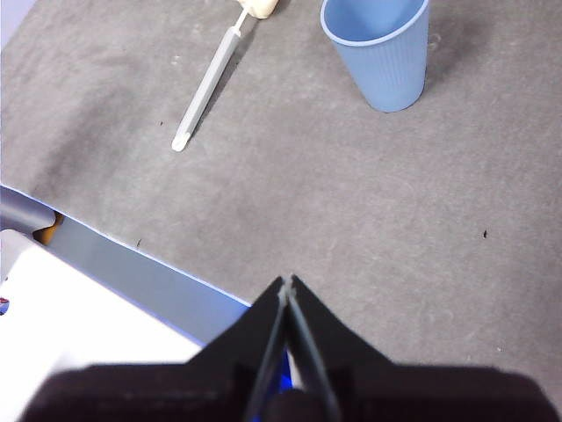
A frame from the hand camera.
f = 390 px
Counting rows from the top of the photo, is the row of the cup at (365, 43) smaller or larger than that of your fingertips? Smaller
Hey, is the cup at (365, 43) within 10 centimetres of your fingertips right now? No
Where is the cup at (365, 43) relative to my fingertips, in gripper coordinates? Right by 5.7 centimetres, up by 8.1 centimetres and forward by 19.7 centimetres
